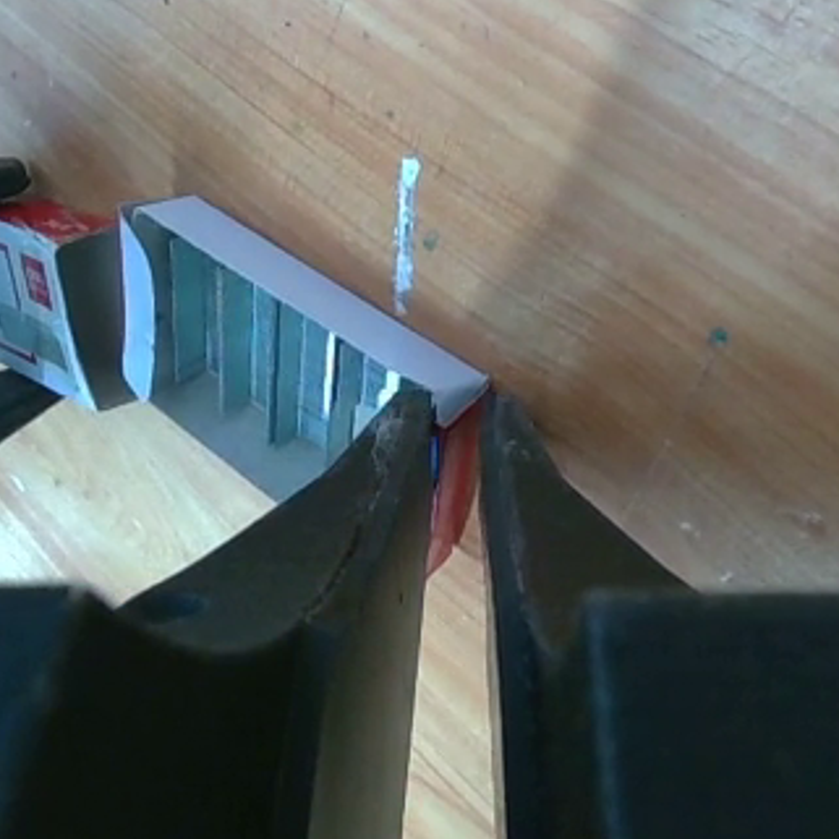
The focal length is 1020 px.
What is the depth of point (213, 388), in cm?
18.7
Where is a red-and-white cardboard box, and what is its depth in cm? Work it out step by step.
Pixel: (22, 275)
Opposite edges: (14, 205), (29, 374)
Size in the image = √((29 - 14)² + (374 - 205)²) = 170 px
Physical size ≈ 3.6 cm
Distance = focal length · physical size / size in the image = 1020 · 3.6 / 170 = 21.6 cm
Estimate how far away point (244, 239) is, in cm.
17.1
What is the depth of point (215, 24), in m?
0.162
